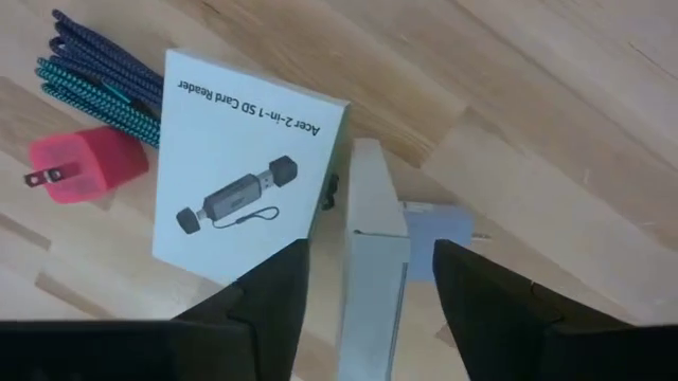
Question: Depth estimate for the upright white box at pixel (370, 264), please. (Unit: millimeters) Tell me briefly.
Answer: Approximately 88 mm.

